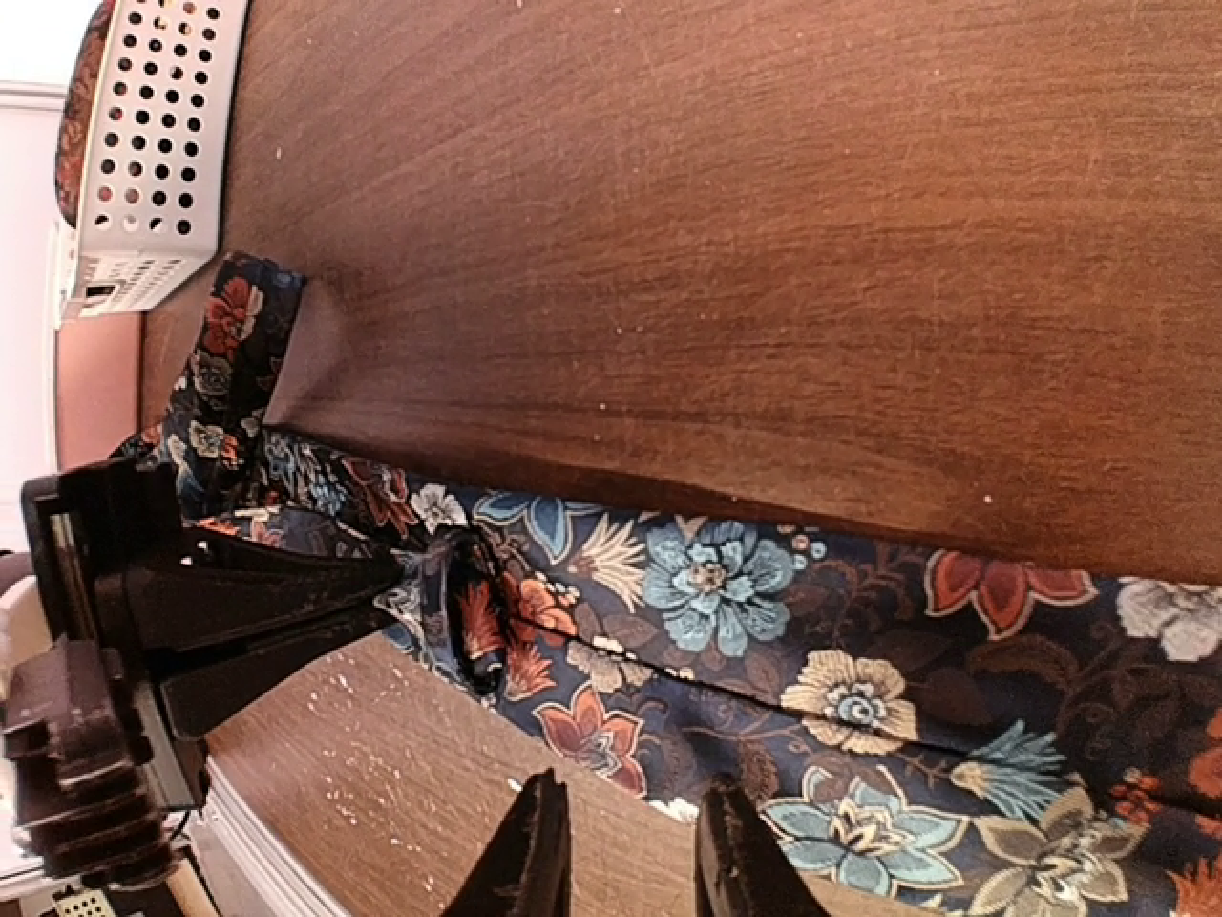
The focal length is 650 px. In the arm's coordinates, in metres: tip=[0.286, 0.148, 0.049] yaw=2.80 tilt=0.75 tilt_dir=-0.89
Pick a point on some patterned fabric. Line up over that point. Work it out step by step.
Patterned fabric: at (961, 734)
Going straight down, the gripper lands at: (737, 725)
Gap right in the image ~ 0.043 m
Gap up in the image ~ 0.006 m
Image right, in the arm's axes = (cos(yaw), sin(yaw)) = (cos(2.80), sin(2.80)) = (-0.942, 0.335)
Image up, in the arm's axes = (-sin(yaw), cos(yaw)) = (-0.335, -0.942)
Move = gap right * image right + gap up * image up = 0.043 * (-0.942, 0.335) + 0.006 * (-0.335, -0.942) = (-0.043, 0.009) m
New position = tip + move = (0.286, 0.148) + (-0.043, 0.009) = (0.243, 0.157) m
Distance to move = sqrt((-0.043)**2 + 0.009**2) = 0.044 m
Already lined up (within 0.02 m)? 0.044 >= 0.02, so no
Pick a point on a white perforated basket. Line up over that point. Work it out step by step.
White perforated basket: at (159, 128)
Going straight down, the gripper lands at: (737, 725)
Gap right in the image ~ -0.290 m
Gap up in the image ~ 0.222 m
Image right, in the arm's axes = (cos(yaw), sin(yaw)) = (cos(2.80), sin(2.80)) = (-0.942, 0.335)
Image up, in the arm's axes = (-sin(yaw), cos(yaw)) = (-0.335, -0.942)
Move = gap right * image right + gap up * image up = -0.290 * (-0.942, 0.335) + 0.222 * (-0.335, -0.942) = (0.199, -0.306) m
New position = tip + move = (0.286, 0.148) + (0.199, -0.306) = (0.485, -0.158) m
Distance to move = sqrt(0.199**2 + (-0.306)**2) = 0.365 m
Already lined up (within 0.02 m)? 0.365 >= 0.02, so no
